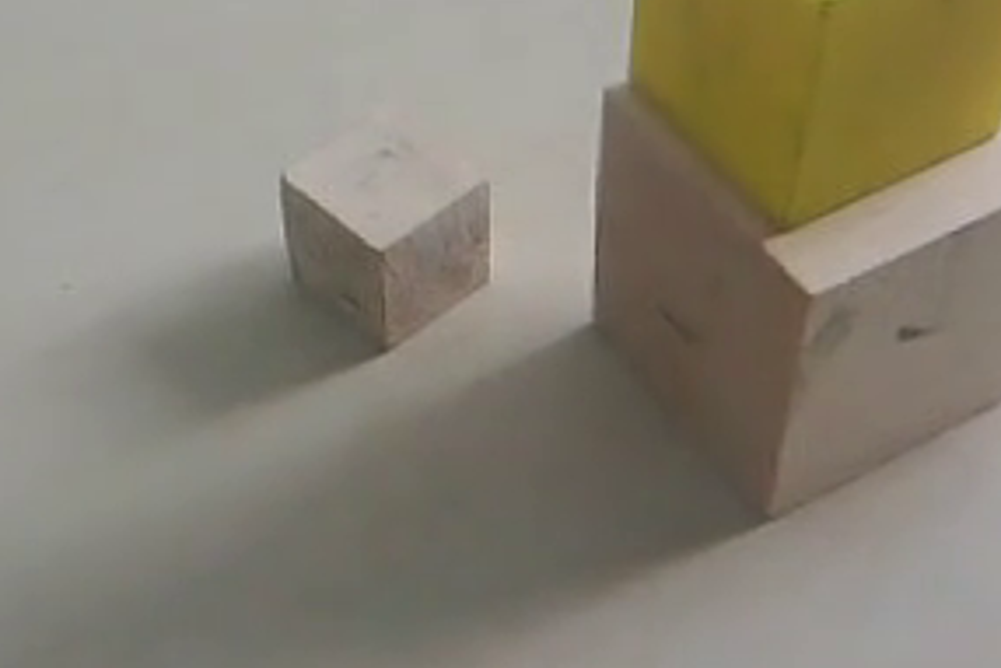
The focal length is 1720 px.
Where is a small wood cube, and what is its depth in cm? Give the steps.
Location: (383, 218)
Opposite edges: (332, 145), (443, 311)
Size in pixels = sqrt((443 - 332)^2 + (311 - 145)^2) = 200 px
Physical size ≈ 5.2 cm
Distance = focal length * physical size / size in pixels = 1720 * 5.2 / 200 = 44.7 cm
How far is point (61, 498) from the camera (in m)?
0.431
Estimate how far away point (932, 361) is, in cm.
40.6
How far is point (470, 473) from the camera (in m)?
0.432
